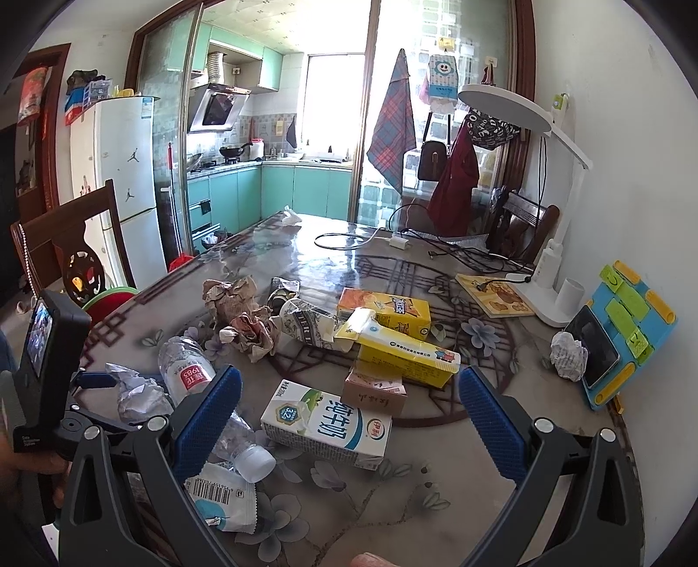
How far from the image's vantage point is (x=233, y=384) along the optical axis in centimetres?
10.1

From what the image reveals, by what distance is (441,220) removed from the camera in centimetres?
112.3

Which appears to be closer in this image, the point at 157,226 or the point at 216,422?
the point at 216,422

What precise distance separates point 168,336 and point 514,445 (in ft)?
1.346

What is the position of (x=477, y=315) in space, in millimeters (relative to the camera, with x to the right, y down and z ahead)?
(232, 40, 449)

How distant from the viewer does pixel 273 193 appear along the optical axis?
284.0 centimetres

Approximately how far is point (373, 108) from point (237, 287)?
1130mm

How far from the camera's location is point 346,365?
324 mm

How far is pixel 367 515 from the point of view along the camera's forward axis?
17.0 centimetres

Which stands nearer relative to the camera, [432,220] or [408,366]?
[408,366]

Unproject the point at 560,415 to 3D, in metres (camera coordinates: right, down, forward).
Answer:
(0.287, 0.166, 0.253)

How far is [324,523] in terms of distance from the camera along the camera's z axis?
160 mm

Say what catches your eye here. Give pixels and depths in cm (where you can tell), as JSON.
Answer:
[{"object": "phone stand", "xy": [620, 345]}, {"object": "snack wrapper", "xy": [223, 502], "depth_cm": 14.4}, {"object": "white milk carton", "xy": [327, 428], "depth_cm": 20.8}, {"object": "small brown box", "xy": [375, 393], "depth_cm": 21.8}]

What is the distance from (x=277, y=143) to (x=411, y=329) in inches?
135.87

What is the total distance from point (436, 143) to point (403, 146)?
15.1 centimetres

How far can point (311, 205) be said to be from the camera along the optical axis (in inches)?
110.55

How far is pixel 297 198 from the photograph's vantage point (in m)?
2.807

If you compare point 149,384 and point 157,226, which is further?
point 157,226
